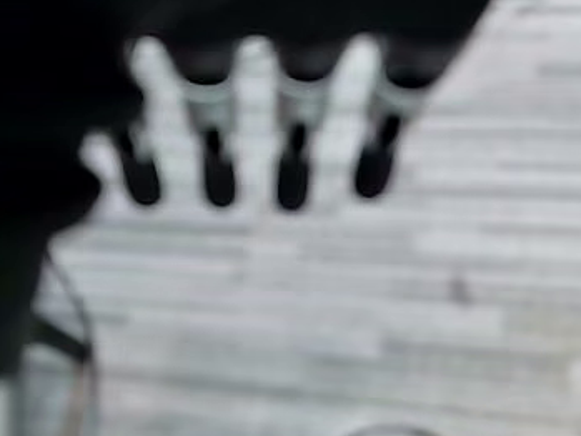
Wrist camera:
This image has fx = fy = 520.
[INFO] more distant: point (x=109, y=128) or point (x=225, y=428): point (x=225, y=428)
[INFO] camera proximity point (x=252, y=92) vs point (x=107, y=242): point (x=107, y=242)
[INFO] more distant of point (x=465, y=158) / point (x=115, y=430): point (x=465, y=158)
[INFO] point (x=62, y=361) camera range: 0.711 meters
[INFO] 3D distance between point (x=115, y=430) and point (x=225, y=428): 0.148 meters
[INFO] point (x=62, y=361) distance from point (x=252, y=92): 0.543 meters
